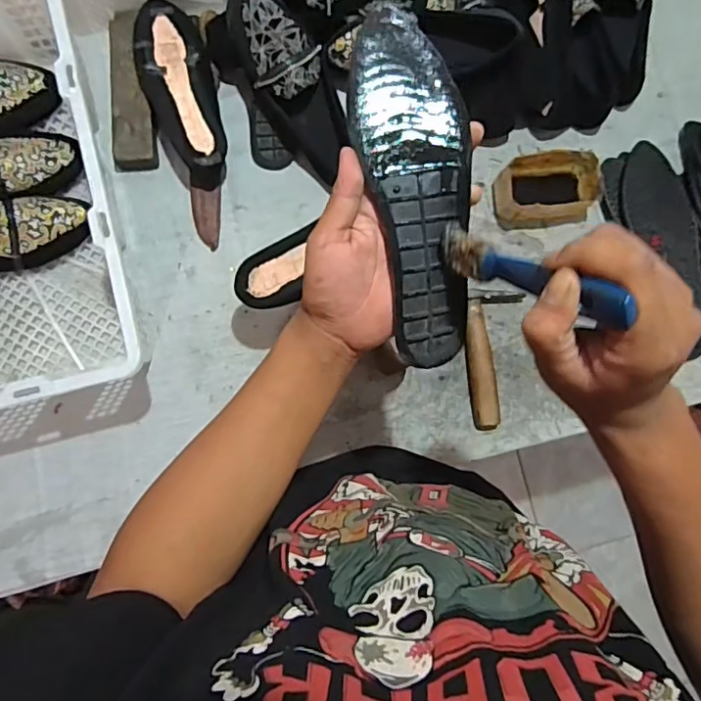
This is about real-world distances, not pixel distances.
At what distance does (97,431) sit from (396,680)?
57.3 centimetres

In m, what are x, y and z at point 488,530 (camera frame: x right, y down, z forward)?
(0.096, 0.125, 0.393)

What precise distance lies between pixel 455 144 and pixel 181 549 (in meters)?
0.337

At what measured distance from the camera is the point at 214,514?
0.399 m

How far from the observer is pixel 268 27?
66.9cm

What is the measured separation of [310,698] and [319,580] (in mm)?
111

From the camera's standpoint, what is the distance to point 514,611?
11.89 inches

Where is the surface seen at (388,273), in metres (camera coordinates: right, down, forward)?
(0.027, -0.055, 0.404)

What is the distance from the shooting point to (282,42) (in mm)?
676

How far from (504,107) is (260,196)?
0.344 m

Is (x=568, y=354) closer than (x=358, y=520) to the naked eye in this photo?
Yes

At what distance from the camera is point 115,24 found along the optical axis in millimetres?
733

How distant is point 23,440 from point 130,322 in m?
0.272

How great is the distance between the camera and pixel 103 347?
0.725 m

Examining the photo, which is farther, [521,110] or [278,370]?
[521,110]

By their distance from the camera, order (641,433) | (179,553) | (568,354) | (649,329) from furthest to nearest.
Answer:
(179,553) → (641,433) → (568,354) → (649,329)

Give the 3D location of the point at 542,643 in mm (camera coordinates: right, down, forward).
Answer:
(93, 142, 274)

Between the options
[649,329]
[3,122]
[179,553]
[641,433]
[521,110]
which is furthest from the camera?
[521,110]

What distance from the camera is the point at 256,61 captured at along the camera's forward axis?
0.678m

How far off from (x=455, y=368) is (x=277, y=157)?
0.371 metres

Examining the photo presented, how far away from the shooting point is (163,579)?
0.387m

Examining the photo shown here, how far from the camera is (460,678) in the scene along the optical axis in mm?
262

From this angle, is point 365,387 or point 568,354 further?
point 365,387
